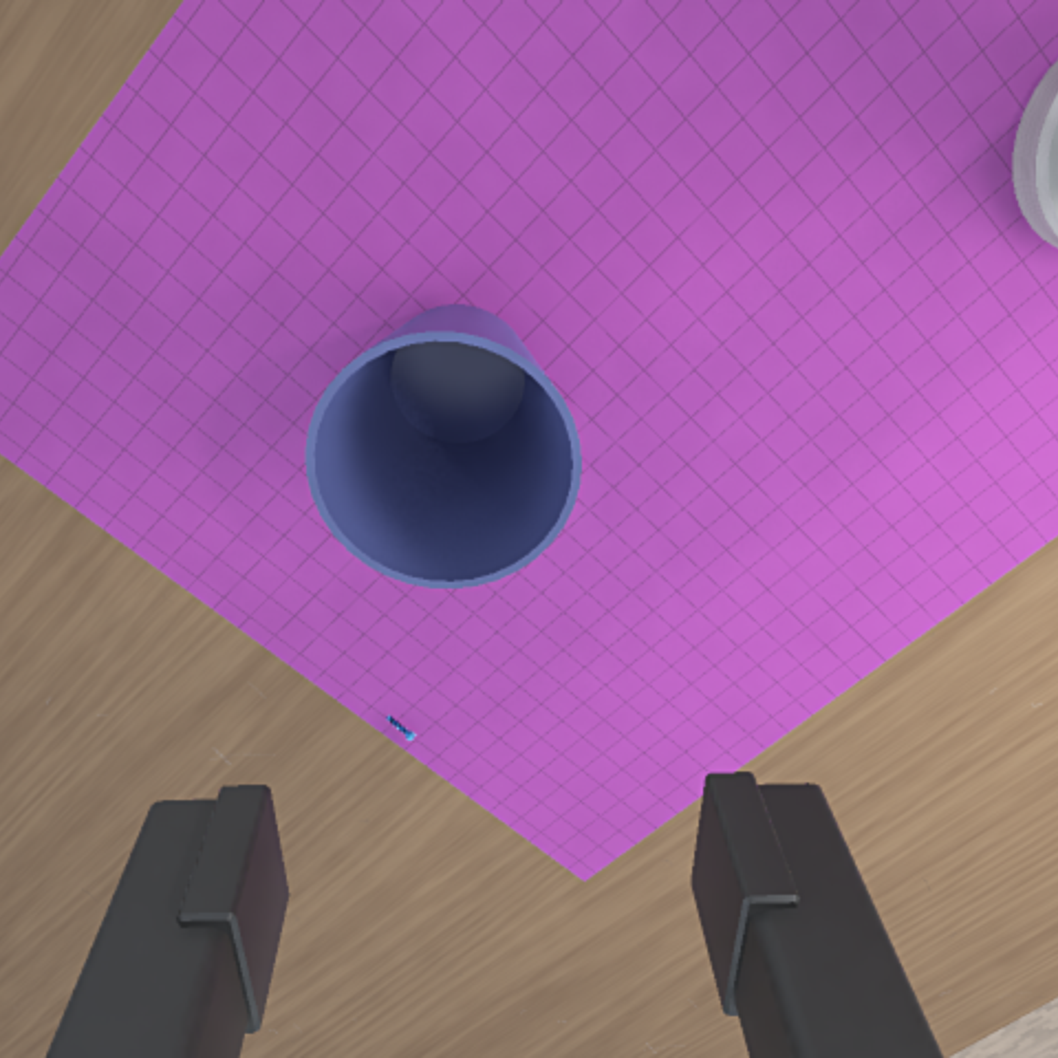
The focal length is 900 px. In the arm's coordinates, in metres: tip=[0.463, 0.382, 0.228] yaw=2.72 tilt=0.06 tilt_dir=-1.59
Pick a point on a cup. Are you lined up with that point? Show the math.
Cup: pixel (444, 452)
Where the gripper would land: (498, 331)
Gap right in the image ≈ -0.024 m
Gap up in the image ≈ -0.055 m
Image right, in the arm's axes = (cos(yaw), sin(yaw)) = (cos(2.72), sin(2.72)) = (-0.912, 0.409)
Image up, in the arm's axes = (-sin(yaw), cos(yaw)) = (-0.409, -0.912)
Move = gap right * image right + gap up * image up = -0.024 * (-0.912, 0.409) + (-0.055) * (-0.409, -0.912) = (0.044, 0.040) m
Goal = tip + move = (0.463, 0.382) + (0.044, 0.040) = (0.507, 0.422) m
Distance to move = sqrt(0.044^2 + 0.040^2) = 0.059 m
Lined up (within 0.02 m)? 0.059 >= 0.02, so no
